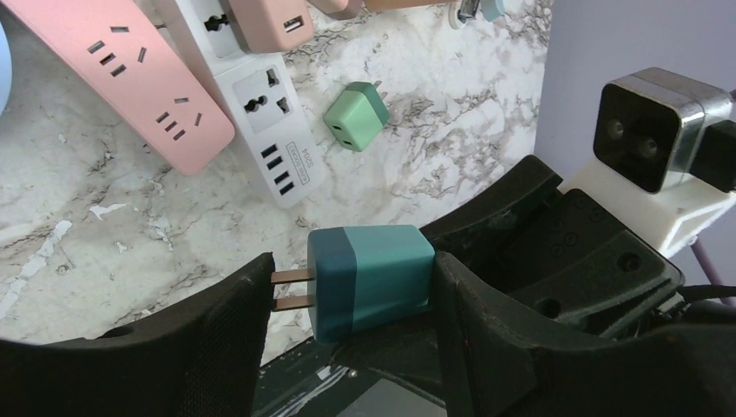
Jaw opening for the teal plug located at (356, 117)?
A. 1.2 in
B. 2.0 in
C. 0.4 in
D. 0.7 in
B.
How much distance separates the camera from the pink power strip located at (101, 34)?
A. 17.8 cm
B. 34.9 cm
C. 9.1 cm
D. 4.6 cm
A.
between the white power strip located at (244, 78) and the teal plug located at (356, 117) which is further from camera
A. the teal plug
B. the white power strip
A.
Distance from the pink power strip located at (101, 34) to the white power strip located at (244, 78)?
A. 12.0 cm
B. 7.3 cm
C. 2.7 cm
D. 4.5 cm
B.
